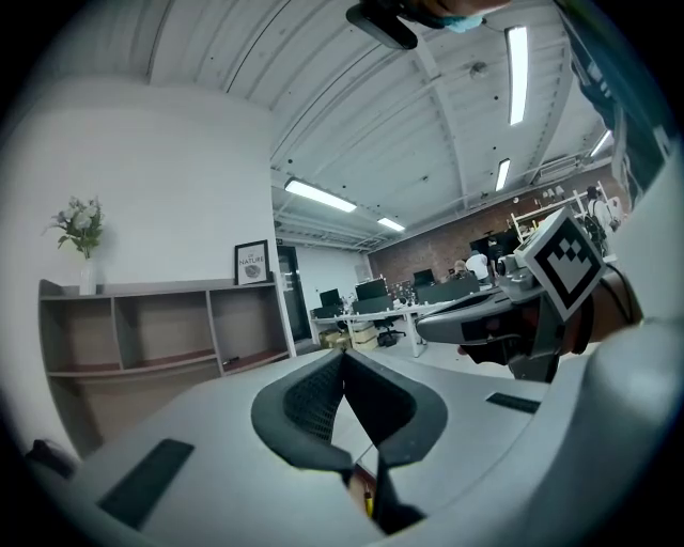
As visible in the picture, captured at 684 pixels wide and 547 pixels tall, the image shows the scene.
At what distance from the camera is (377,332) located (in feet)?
12.171

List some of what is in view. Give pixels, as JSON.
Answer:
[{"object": "screwdriver", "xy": [370, 500]}]

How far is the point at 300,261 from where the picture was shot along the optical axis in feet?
13.820

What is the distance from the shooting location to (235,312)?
1.966 feet

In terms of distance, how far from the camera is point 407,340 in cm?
304.2

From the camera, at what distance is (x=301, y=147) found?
5.372 ft

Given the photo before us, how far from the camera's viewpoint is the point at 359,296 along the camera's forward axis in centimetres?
302.2

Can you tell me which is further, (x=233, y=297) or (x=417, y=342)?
(x=417, y=342)

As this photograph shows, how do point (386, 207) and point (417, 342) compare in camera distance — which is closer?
point (417, 342)

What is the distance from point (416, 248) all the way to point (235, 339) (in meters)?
5.152

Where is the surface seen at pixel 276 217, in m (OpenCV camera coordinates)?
(-1.102, -0.924, 2.581)

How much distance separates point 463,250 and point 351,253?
141.58 inches

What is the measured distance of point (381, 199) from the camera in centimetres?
324.2

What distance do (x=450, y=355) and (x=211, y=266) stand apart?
279.4 cm

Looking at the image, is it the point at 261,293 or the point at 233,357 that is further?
the point at 261,293

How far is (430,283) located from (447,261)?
33.44 inches

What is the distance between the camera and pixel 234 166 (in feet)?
2.385

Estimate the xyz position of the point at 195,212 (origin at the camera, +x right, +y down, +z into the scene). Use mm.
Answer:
(-646, -264, 548)
